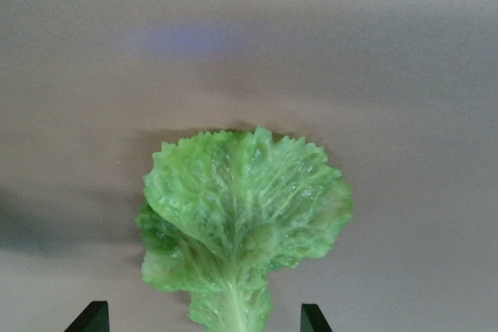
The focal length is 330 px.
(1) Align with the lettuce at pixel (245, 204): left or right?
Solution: right
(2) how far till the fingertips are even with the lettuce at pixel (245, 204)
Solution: 7 mm
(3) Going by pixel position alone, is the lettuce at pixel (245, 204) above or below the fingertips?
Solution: above
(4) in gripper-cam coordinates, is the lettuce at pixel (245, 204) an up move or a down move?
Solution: up
